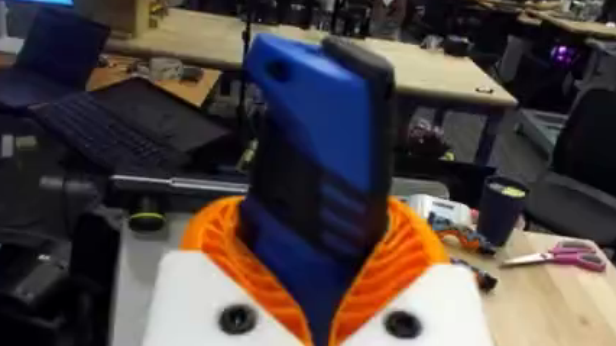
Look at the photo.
Which is the more distant of the spot at (x=511, y=41) and the spot at (x=114, y=15)? Answer in JSON.
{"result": "spot at (x=511, y=41)"}
Need depth of the spot at (x=103, y=60) from the camera. I need it in meters. No need to be exact. Answer in JSON.
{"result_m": 2.0}
Could you work out the distance between the spot at (x=167, y=142) and the spot at (x=114, y=15), in meters? No need to be exact. Answer in JSON.
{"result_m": 1.3}
The spot at (x=167, y=142) closer than 1.6 metres to the lens? Answer in JSON.
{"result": true}
Distance of the spot at (x=447, y=94) from the lens, in meters? No need to be exact. Answer in JSON.
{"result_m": 2.2}
Which has more distance from the camera: the spot at (x=555, y=113) or the spot at (x=560, y=264)? Answer in JSON.
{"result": "spot at (x=555, y=113)"}
how far apart the spot at (x=560, y=264) and the spot at (x=555, y=113)
I need it in meters. No need to be exact. Answer in JSON.
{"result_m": 3.7}
